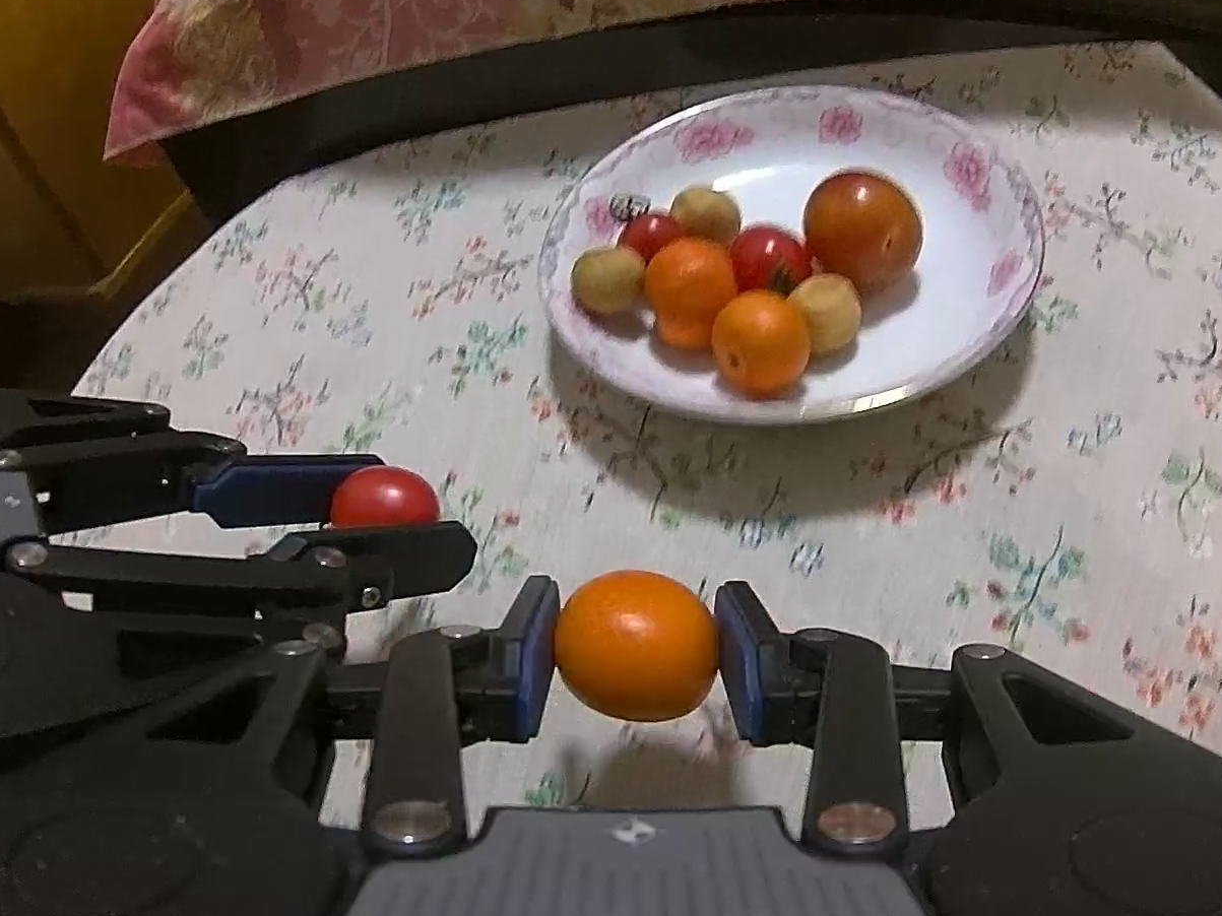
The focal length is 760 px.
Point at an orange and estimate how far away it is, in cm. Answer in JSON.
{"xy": [637, 644], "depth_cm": 12.6}
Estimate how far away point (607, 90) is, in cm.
38.1
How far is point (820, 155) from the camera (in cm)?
30.8
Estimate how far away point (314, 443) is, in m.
0.292
